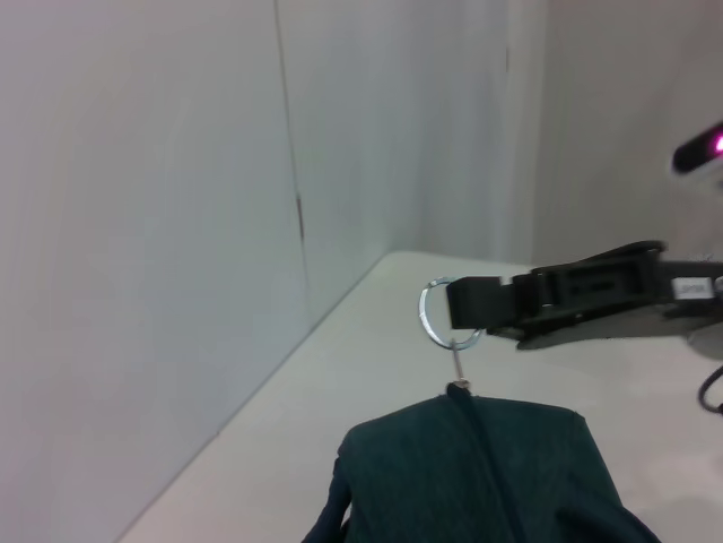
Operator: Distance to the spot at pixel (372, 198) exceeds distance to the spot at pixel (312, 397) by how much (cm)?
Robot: 18.6 centimeters
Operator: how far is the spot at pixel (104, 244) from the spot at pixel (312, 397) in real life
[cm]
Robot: 25.7 centimeters
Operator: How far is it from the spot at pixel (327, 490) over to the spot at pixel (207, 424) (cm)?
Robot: 11.8 centimeters
